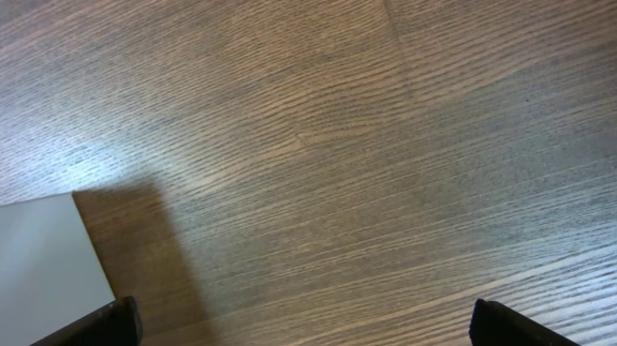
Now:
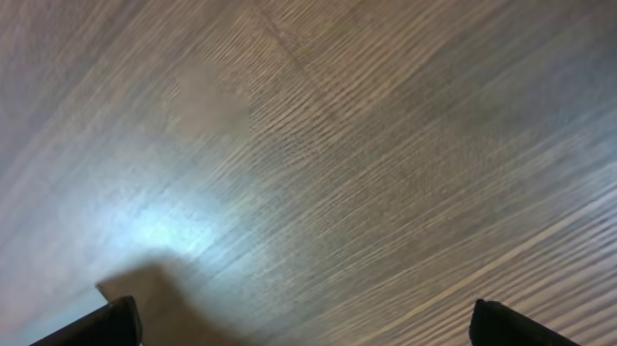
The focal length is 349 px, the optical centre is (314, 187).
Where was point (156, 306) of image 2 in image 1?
[139, 235]
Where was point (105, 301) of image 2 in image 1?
[77, 213]
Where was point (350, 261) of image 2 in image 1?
[374, 242]
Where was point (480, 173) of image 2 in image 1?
[525, 191]
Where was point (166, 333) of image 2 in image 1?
[141, 268]
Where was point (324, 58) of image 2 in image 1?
[422, 35]
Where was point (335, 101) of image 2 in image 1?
[417, 80]
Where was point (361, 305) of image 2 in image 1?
[369, 288]
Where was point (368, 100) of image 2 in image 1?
[449, 90]
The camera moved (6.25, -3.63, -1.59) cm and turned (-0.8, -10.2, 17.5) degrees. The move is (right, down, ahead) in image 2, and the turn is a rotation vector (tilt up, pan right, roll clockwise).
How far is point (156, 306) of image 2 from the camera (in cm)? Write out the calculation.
In image 1: (139, 235)
Lens distortion: small
Without the rotation = (139, 235) rotated by (0.8, 10.2, -17.5) degrees = (230, 265)
Disparity in x = 230 - 156 = 74 px
Pixels from centre = 230 - 314 = -84 px
Depth = (focal length · move right - pixels from centre · move ahead) / disparity = (349 · 6.25 - (-84) · (-1.59)) / 74 = (2181.25 - 133.56) / 74 = 2047.69 / 74 = 27.7 cm
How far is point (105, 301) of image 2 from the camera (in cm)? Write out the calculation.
In image 1: (77, 213)
Lens distortion: small
Without the rotation = (77, 213) rotated by (0.8, 10.2, -17.5) degrees = (174, 261)
Disparity in x = 174 - 105 = 69 px
Pixels from centre = 174 - 314 = -140 px
Depth = (focal length · move right - pixels from centre · move ahead) / disparity = (349 · 6.25 - (-140) · (-1.59)) / 69 = (2181.25 - 222.6) / 69 = 1958.65 / 69 = 28.4 cm
